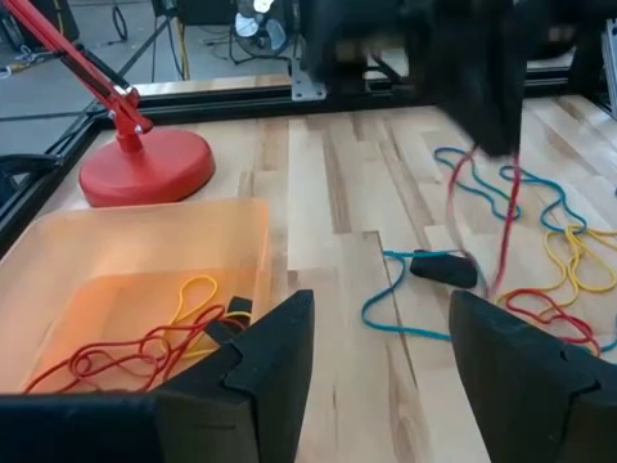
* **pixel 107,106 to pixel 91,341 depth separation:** 139 millimeters
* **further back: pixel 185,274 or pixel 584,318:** pixel 185,274
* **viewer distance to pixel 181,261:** 376 millimeters
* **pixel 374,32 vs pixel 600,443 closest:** pixel 600,443
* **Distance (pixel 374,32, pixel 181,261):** 256 millimeters
